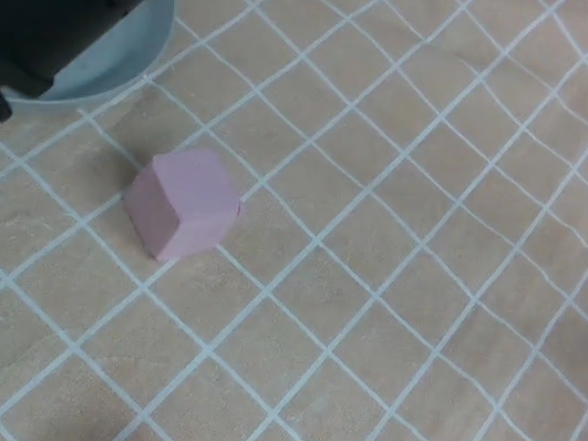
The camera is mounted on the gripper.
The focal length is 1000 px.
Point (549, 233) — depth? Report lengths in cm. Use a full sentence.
The distance between the lens and point (549, 233) is 58.9 centimeters.
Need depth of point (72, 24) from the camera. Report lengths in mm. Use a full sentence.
The estimated depth of point (72, 24) from the camera is 292 millimeters.
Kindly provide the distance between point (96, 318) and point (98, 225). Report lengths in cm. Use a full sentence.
The real-world distance between point (96, 318) and point (98, 225) is approximately 4.8 centimeters.
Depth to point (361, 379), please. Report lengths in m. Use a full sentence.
The distance from the camera to point (361, 379) is 0.464 meters.
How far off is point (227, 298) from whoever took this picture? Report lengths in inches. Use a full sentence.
In this image, the depth of point (227, 298) is roughly 17.8 inches.
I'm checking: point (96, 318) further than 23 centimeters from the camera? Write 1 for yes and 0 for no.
1
